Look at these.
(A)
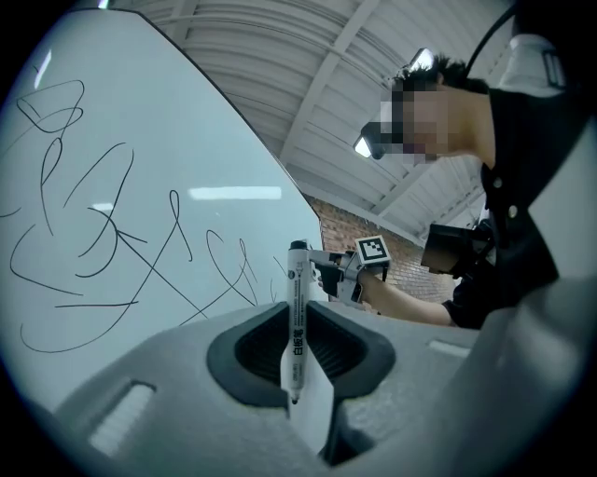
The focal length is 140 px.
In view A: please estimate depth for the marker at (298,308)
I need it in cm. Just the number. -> 10
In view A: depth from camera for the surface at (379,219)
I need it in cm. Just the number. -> 210
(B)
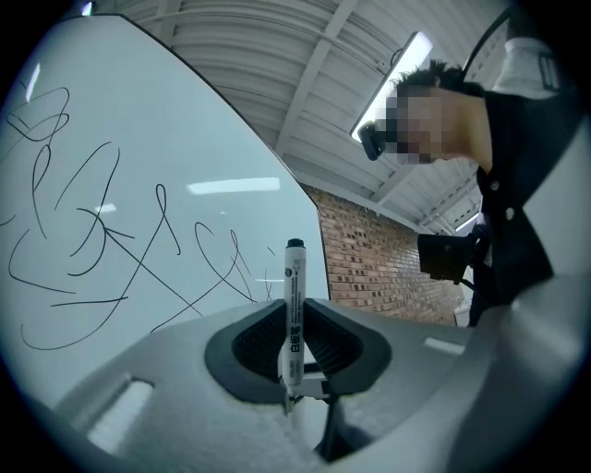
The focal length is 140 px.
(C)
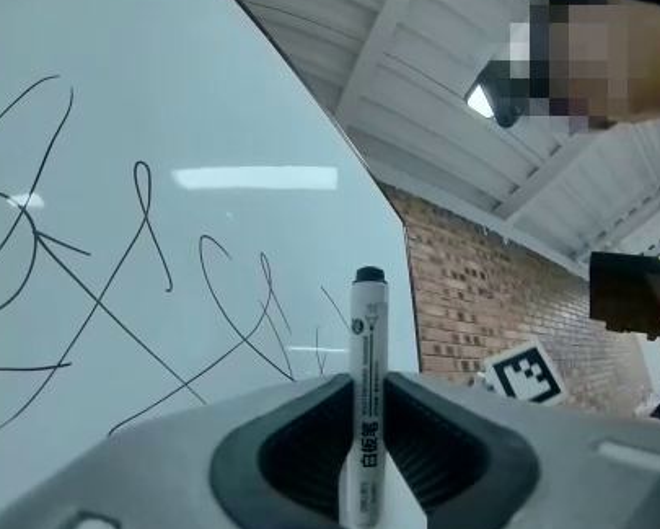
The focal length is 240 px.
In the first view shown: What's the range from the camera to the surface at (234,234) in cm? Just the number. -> 22
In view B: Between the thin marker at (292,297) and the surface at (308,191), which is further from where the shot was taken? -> surface at (308,191)
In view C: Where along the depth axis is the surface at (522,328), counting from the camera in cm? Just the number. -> 129
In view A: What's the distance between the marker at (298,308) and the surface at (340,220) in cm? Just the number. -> 164
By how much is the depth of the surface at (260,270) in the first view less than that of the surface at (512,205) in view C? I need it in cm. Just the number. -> 160
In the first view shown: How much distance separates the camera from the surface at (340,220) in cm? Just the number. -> 164
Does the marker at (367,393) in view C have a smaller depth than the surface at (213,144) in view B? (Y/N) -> Y
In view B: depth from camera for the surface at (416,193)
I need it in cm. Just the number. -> 197
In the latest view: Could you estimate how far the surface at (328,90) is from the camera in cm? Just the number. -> 143
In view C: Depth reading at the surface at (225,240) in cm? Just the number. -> 20
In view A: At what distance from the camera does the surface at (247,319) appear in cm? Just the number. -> 8
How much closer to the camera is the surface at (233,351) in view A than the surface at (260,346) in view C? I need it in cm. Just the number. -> 15
